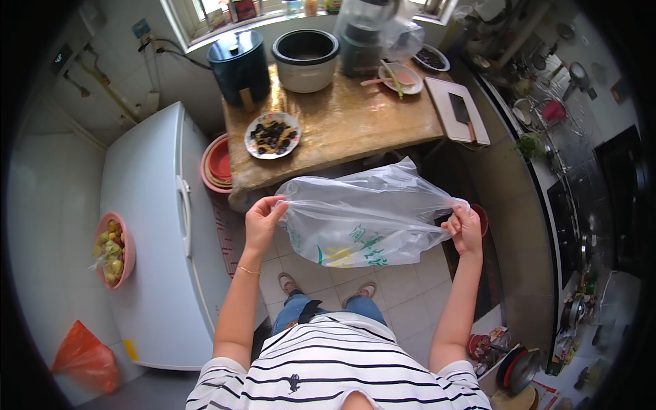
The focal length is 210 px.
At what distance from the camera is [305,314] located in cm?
47.7

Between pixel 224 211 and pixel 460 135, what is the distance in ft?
4.066

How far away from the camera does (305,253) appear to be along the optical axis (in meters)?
0.440

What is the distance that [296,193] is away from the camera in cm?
45.7

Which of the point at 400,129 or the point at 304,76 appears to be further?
the point at 400,129

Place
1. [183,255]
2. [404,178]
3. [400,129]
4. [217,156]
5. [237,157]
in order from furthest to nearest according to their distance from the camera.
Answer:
[217,156] → [400,129] → [237,157] → [183,255] → [404,178]

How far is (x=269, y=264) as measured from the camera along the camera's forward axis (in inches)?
54.04

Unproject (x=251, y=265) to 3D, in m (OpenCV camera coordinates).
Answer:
(-0.152, 0.105, 0.388)

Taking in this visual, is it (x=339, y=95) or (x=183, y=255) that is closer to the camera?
(x=183, y=255)

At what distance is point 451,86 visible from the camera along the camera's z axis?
0.837 meters

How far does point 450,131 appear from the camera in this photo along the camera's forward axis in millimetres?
764

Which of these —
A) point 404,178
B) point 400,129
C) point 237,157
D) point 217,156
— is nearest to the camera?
point 404,178

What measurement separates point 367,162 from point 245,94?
2.171 feet

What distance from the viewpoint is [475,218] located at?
0.379 meters

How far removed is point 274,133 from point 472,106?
1.001 m

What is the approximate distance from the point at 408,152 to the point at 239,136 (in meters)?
1.073

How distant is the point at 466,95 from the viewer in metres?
0.835

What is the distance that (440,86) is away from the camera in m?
0.829

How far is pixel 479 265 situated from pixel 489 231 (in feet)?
4.901

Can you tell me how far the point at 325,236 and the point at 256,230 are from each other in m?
0.157

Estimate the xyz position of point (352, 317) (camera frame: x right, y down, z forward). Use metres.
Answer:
(0.057, 0.251, 0.455)

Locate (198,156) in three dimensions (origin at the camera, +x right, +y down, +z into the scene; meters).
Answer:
(-0.673, -0.285, 0.908)
